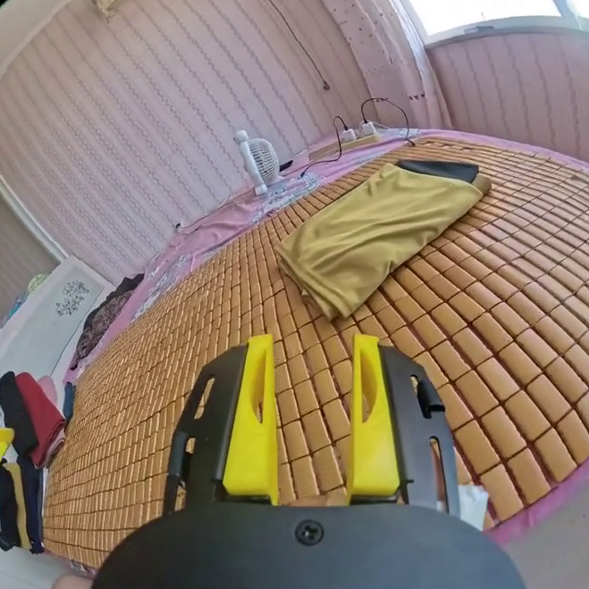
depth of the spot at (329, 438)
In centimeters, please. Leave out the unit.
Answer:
21.9
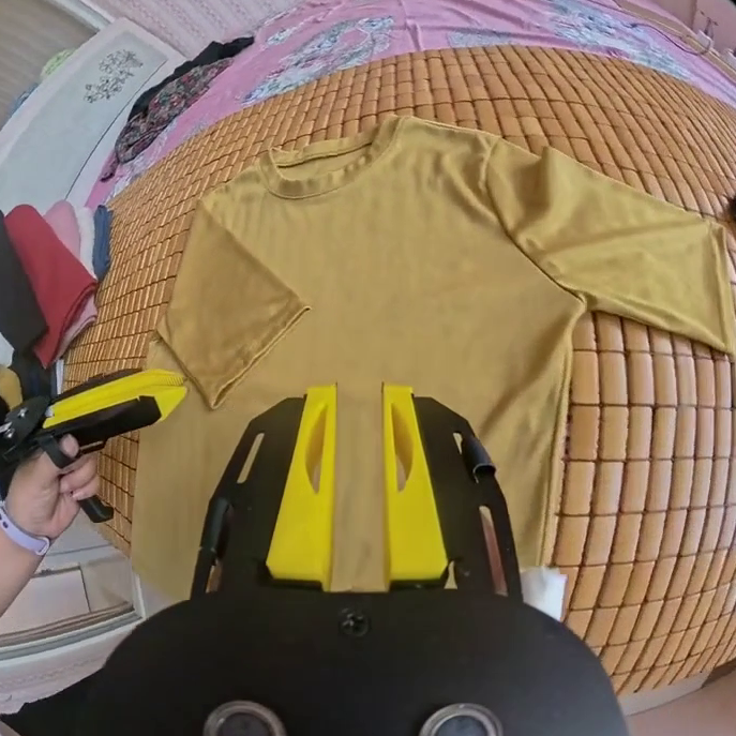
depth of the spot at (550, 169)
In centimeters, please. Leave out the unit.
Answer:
24.1
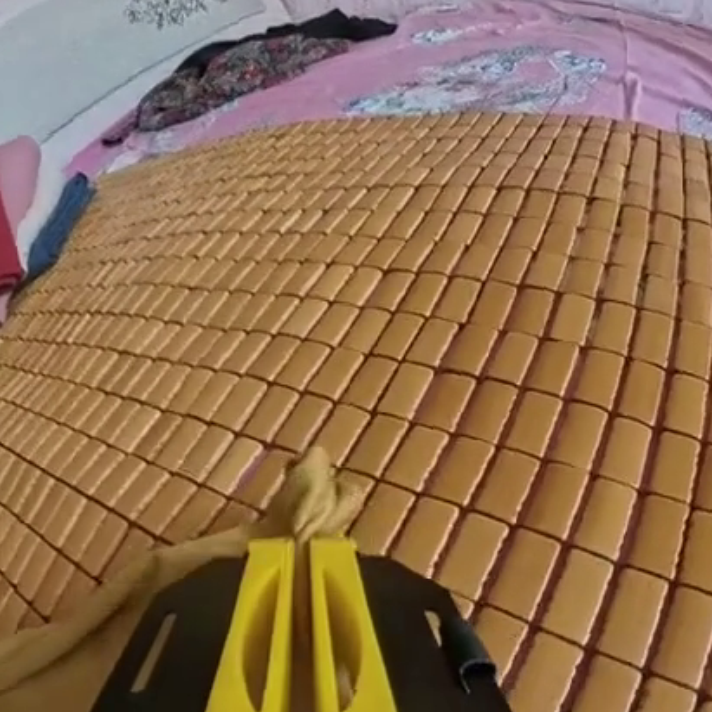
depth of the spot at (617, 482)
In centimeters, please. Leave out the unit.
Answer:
21.7
